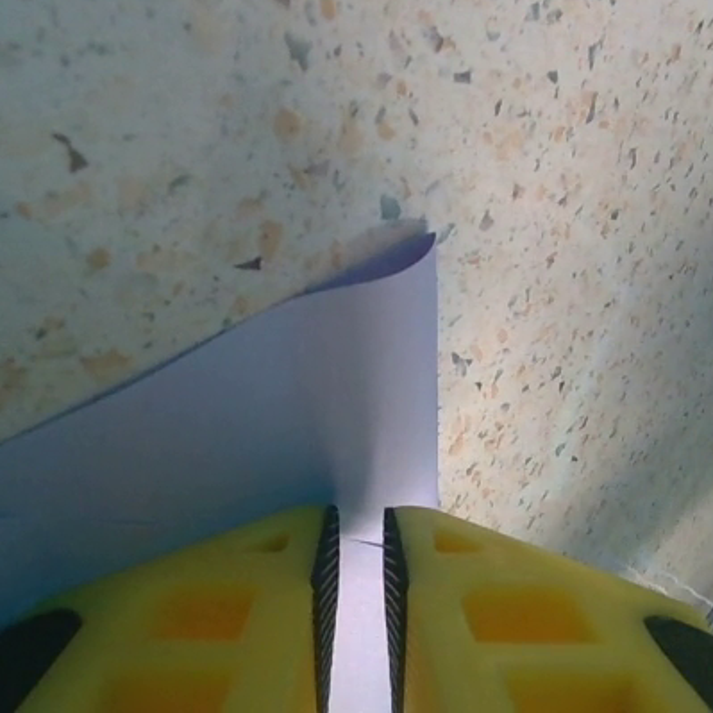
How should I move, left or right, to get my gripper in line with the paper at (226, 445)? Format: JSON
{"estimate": "left"}

